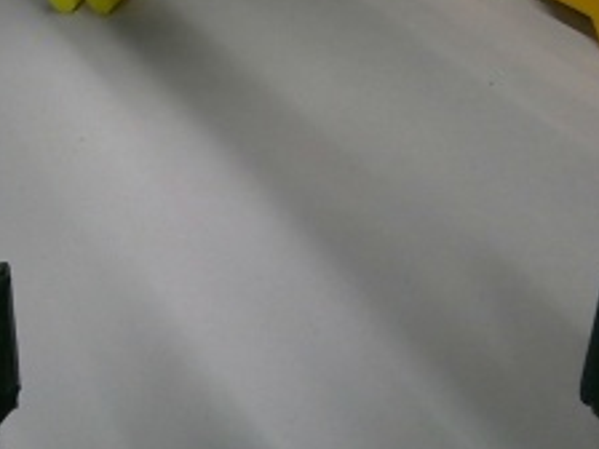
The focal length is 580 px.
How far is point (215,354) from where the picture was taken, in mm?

139 millimeters

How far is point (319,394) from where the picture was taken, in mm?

133 millimeters

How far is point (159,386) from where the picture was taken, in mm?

134 millimeters

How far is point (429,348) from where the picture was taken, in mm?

139 millimeters

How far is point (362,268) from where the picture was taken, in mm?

152 millimeters

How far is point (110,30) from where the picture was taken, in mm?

217 millimeters

